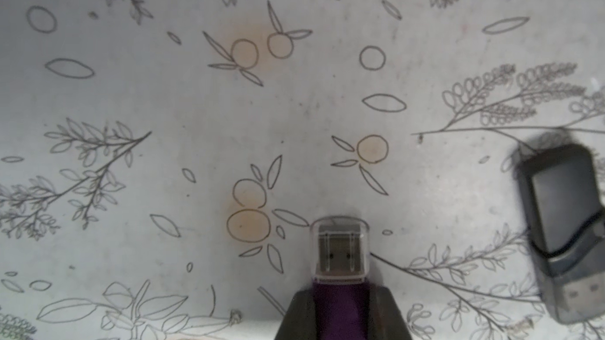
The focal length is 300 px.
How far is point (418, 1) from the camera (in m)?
0.067
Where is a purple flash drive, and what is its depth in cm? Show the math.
Pixel: (339, 233)
Endpoints: (313, 293), (368, 293)
Apparent size = 368 - 313 = 55 px
Actual size ~ 1.6 cm
Distance = focal length * actual size / apparent size = 300 * 1.6 / 55 = 8.7 cm
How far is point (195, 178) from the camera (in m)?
0.080
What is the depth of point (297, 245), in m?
0.086
